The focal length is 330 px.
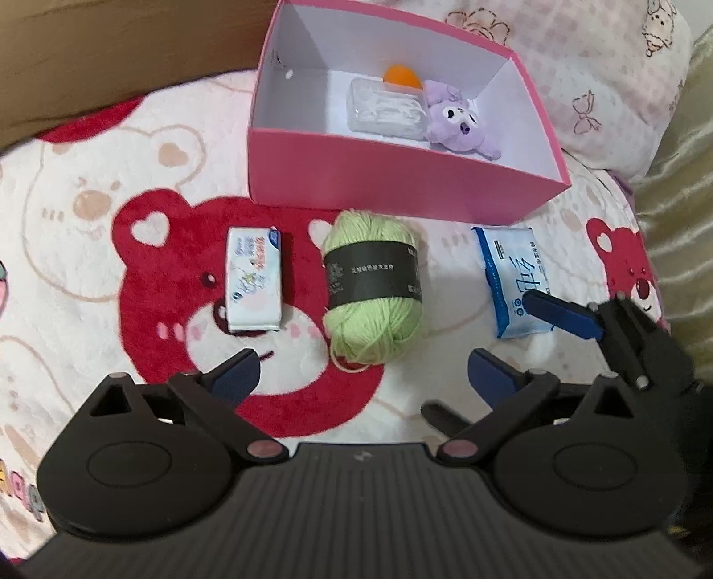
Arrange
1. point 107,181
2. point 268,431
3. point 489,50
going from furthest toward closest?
point 489,50
point 107,181
point 268,431

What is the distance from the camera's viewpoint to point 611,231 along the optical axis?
0.414m

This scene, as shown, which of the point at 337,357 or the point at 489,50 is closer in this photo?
the point at 337,357

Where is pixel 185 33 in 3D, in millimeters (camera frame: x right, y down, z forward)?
(-183, -253, 242)

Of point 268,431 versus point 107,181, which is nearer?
point 268,431

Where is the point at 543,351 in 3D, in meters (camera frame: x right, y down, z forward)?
(0.200, 0.083, 0.316)

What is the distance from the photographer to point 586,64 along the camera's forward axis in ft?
1.058

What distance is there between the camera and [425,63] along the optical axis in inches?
13.63

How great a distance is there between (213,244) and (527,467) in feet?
0.902

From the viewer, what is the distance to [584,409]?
0.205 feet

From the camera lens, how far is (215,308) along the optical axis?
25.0cm

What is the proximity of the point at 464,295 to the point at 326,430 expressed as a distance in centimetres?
18.2

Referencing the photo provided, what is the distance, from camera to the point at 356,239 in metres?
0.236

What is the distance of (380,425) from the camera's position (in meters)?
0.256

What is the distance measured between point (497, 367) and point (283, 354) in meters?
0.185

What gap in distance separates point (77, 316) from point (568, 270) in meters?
0.536

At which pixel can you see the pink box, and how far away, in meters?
(401, 191), 0.276 meters

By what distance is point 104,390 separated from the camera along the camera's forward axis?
6.8 centimetres
